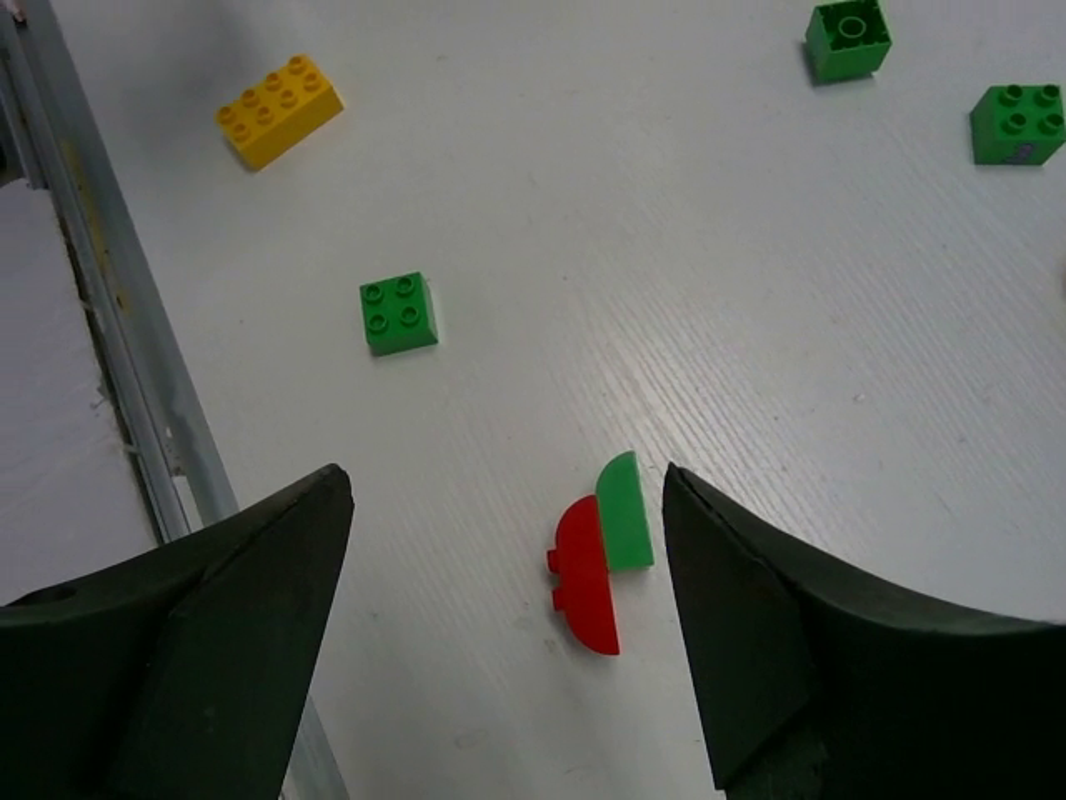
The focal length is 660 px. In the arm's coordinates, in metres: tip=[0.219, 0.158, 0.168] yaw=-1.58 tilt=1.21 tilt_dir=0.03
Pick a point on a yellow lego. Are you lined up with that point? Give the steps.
Yellow lego: at (275, 112)
Spot straight below the gripper: (549, 552)
Gap right in the picture: about -0.151 m
Gap up in the picture: about 0.238 m
Picture right, in the arm's axes = (cos(yaw), sin(yaw)) = (cos(-1.58), sin(-1.58)) = (-0.009, -1.000)
Picture up, in the arm's axes = (-sin(yaw), cos(yaw)) = (1.000, -0.009)
Move = gap right * picture right + gap up * picture up = -0.151 * (-0.009, -1.000) + 0.238 * (1.000, -0.009) = (0.239, 0.149) m
Goal = tip + move = (0.219, 0.158) + (0.239, 0.149) = (0.458, 0.307) m
Distance to move = sqrt(0.239^2 + 0.149^2) = 0.282 m
Lined up (within 0.02 m)? 0.282 >= 0.02, so no
